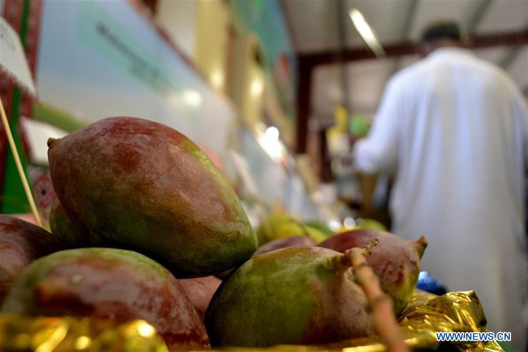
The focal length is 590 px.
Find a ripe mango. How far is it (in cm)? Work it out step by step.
Location: (150, 196)
Edge pixels: (50, 140), (254, 251)
Size in pixels = sqrt((254 - 50)**2 + (251 - 140)**2) = 232 px
Physical size ~ 12.5 cm
Depth = focal length * physical size / size in pixels = 590 * 12.5 / 232 = 31.8 cm
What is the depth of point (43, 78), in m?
0.45
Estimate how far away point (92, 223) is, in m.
0.32
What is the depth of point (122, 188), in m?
0.32
